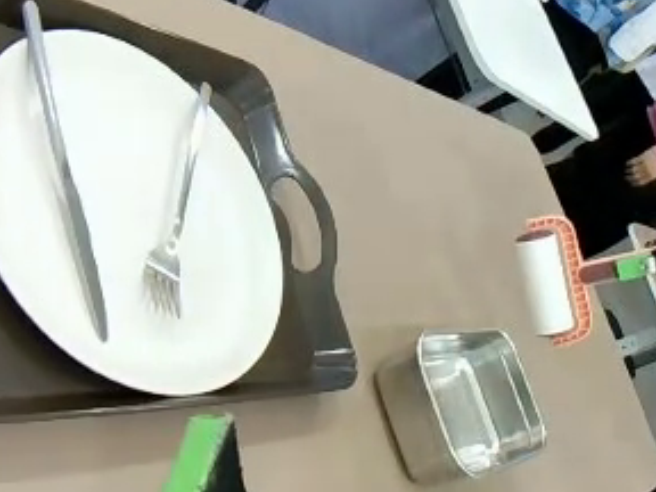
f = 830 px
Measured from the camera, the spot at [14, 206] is 45 cm away.
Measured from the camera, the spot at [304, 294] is 65 cm away.
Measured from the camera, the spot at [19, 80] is 49 cm away.
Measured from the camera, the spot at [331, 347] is 63 cm away.
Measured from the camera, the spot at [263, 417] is 56 cm away.
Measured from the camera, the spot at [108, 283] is 50 cm away.
